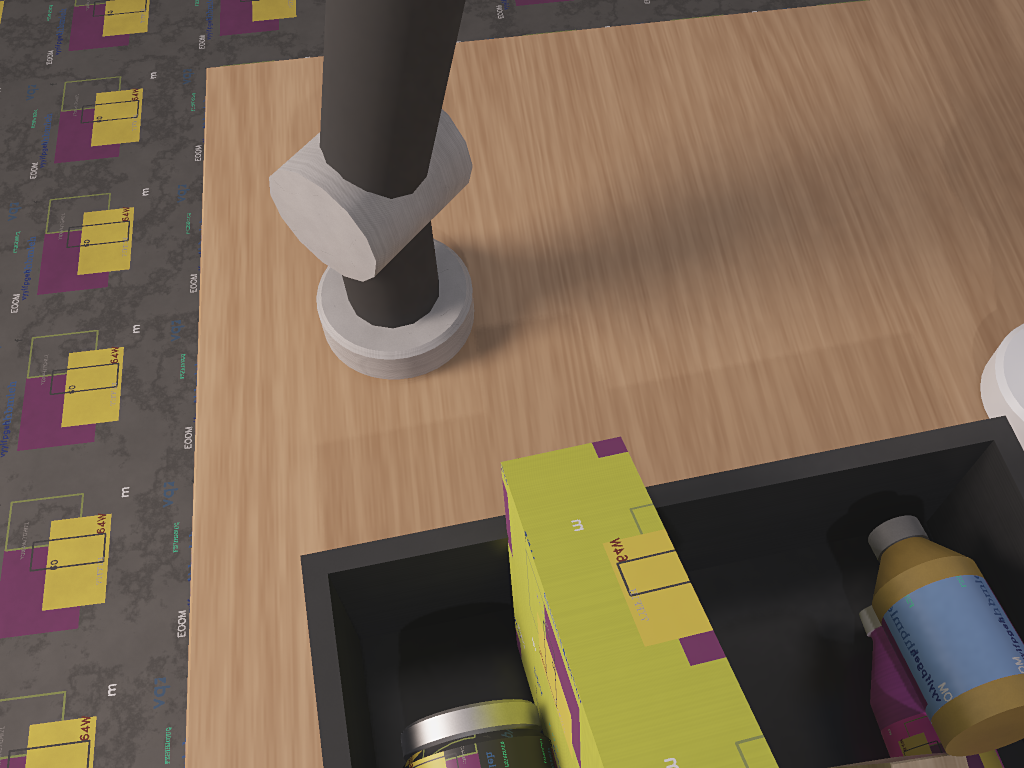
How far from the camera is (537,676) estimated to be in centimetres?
55.4

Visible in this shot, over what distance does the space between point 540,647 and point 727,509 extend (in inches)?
5.63

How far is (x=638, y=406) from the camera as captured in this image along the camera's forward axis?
735 mm

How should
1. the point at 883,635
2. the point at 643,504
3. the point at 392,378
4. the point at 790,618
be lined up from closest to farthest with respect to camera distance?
the point at 643,504
the point at 883,635
the point at 790,618
the point at 392,378

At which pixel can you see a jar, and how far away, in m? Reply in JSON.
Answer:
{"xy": [479, 738], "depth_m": 0.515}

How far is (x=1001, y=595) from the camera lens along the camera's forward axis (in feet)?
1.987

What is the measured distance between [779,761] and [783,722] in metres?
0.023

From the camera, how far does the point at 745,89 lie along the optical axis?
2.921ft

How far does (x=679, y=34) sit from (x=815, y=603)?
1.721 feet

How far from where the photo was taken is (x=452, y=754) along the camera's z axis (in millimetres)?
511

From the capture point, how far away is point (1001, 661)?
508mm

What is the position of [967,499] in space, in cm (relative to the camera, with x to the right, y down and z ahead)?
(27.2, 6.9, 62.4)

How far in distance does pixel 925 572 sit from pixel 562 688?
8.29 inches

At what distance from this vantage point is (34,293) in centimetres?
189.8

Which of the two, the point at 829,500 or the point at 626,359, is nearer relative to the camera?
the point at 829,500

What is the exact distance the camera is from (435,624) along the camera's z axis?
65.4 centimetres

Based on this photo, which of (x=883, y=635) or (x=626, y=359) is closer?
(x=883, y=635)

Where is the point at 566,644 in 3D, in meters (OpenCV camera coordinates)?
(0.023, 0.110, 0.440)
